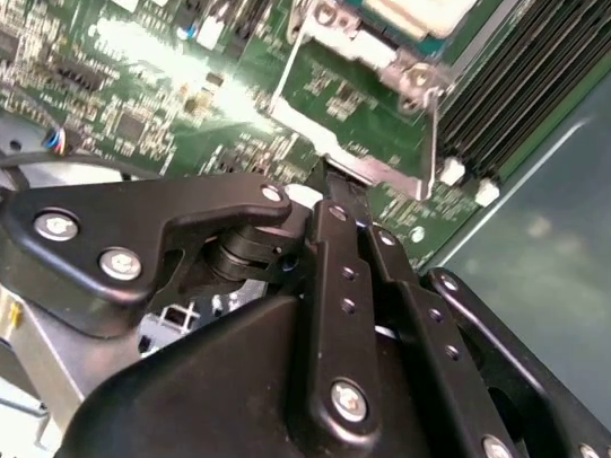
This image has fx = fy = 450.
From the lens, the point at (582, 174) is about 178 millimeters away.
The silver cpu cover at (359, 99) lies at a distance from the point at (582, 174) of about 94 millimeters.
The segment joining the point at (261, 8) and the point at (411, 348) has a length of 141 millimeters.
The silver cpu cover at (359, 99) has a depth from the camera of 192 millimeters.
